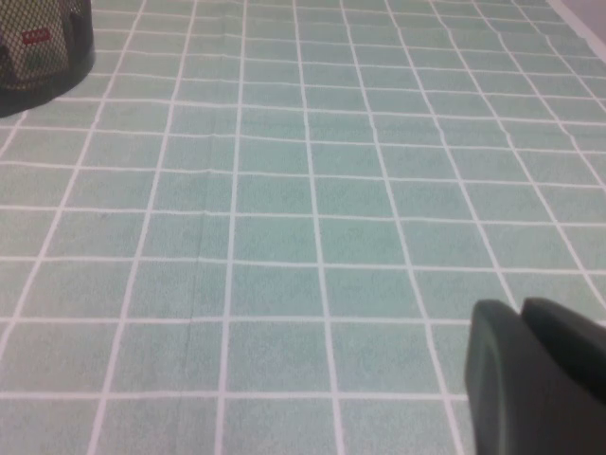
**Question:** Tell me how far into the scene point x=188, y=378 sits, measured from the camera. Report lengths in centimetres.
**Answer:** 24.6 cm

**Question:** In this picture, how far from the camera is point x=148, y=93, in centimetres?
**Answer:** 43.0 cm

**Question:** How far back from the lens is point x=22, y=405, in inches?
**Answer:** 9.2 in

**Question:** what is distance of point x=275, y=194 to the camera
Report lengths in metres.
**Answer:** 0.346 m

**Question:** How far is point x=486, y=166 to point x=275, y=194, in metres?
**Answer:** 0.142 m

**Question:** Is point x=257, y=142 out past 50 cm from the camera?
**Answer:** nope

